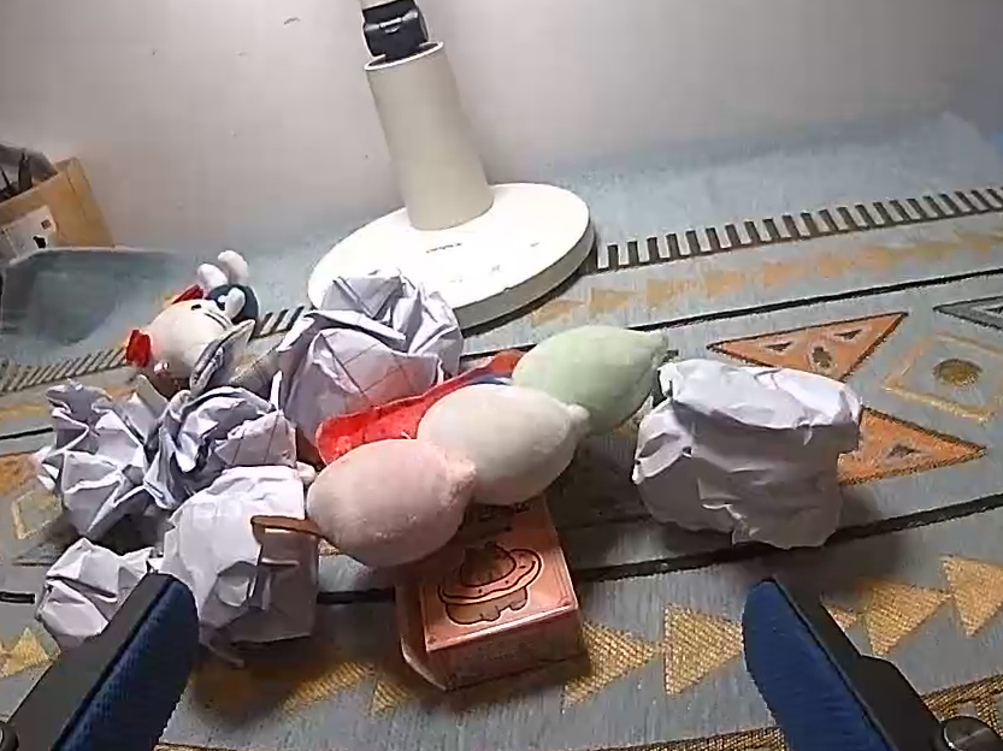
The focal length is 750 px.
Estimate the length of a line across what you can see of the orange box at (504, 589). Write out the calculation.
Real size ≈ 4.7 cm
Edge pixels: (400, 616), (569, 573)
Size in pixels = √((569 − 400)² + (616 − 573)²) = 174 px
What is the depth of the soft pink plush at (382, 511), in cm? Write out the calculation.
Real size ≈ 3.5 cm
Edge pixels: (359, 560), (417, 439)
Size in pixels = √((417 − 359)² + (560 − 439)²) = 134 px
Distance = focal length × real size / size in pixels = 750 × 3.5 / 134 = 19.6 cm
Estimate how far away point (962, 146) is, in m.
0.365
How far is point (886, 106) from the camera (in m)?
0.399
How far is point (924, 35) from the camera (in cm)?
36.9
